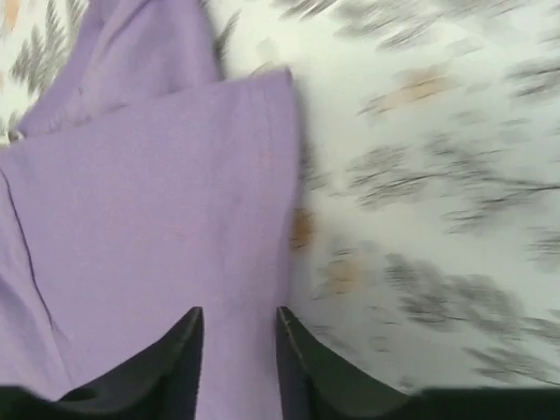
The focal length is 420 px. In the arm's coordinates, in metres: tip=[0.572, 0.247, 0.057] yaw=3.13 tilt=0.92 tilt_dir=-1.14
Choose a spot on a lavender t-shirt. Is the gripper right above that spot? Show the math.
Lavender t-shirt: at (138, 208)
Spot straight below the gripper: (282, 300)
Offset right in the picture ≈ -0.081 m
Offset up in the picture ≈ 0.042 m
Picture right, in the arm's axes = (cos(yaw), sin(yaw)) = (cos(3.13), sin(3.13)) = (-1.000, 0.012)
Picture up, in the arm's axes = (-sin(yaw), cos(yaw)) = (-0.012, -1.000)
Move = offset right × picture right + offset up × picture up = -0.081 × (-1.000, 0.012) + 0.042 × (-0.012, -1.000) = (0.080, -0.043) m
Target = tip + move = (0.572, 0.247) + (0.080, -0.043) = (0.652, 0.204) m
Length of the move = √(0.080² + (-0.043)²) = 0.091 m
Lined up (within 0.02 m)? 0.091 ≥ 0.02, so no
